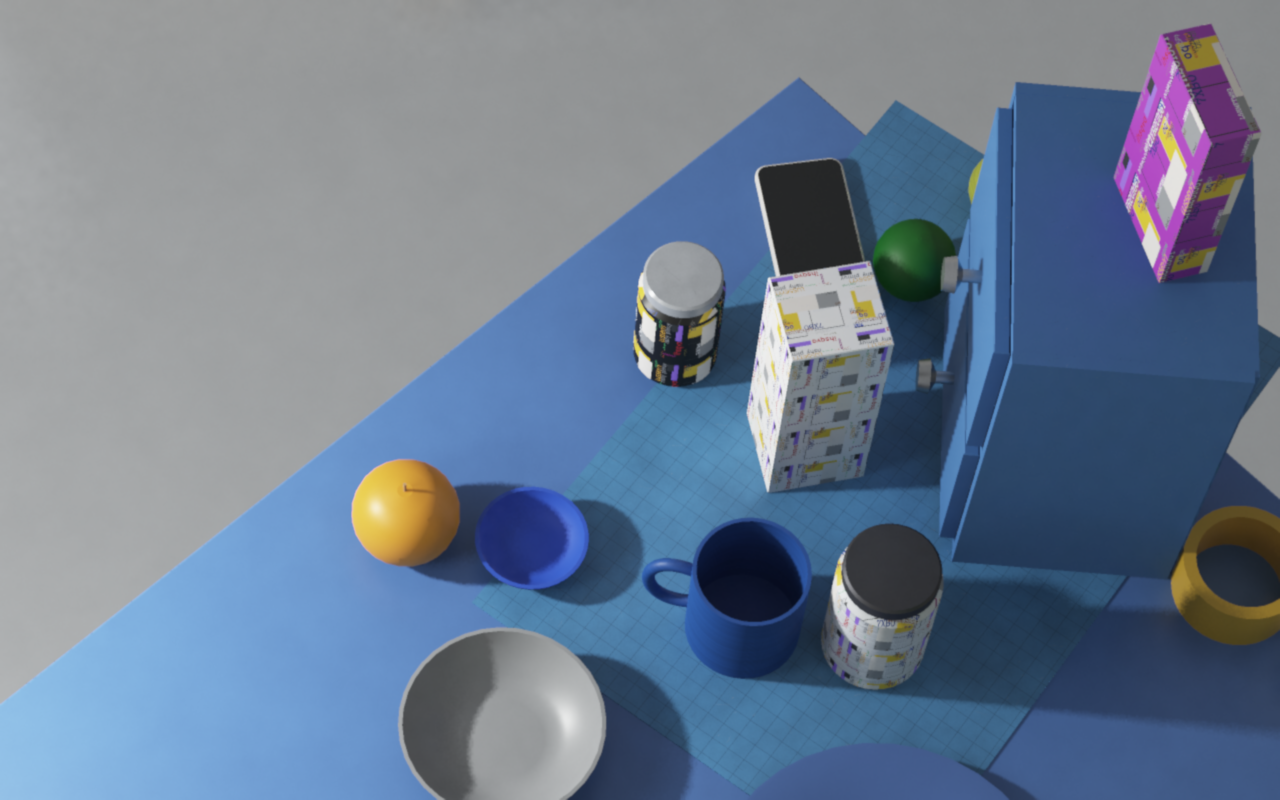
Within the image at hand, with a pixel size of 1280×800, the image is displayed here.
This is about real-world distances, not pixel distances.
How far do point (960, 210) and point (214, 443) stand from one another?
0.950m

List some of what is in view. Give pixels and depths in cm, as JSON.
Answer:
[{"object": "bowl", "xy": [502, 718], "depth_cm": 236.1}]

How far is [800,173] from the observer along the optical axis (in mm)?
2597

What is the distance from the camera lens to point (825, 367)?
7.541 feet

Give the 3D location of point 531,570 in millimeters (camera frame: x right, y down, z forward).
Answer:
(-83, 131, 2419)

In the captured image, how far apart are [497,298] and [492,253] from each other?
55mm

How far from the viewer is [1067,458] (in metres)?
2.282

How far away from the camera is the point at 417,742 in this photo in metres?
2.331

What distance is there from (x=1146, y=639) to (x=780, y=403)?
34.4cm

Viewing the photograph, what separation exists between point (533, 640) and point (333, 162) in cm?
113.3

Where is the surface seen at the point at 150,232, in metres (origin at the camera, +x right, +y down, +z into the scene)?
(-0.515, -0.176, 3.327)

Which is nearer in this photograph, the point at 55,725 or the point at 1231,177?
the point at 1231,177

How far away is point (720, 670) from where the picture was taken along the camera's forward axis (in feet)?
7.821

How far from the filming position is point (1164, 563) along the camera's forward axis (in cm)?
242.1

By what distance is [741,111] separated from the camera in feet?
11.265

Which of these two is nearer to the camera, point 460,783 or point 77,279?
point 460,783

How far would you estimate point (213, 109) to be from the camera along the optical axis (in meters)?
3.404

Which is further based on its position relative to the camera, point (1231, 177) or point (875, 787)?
point (875, 787)
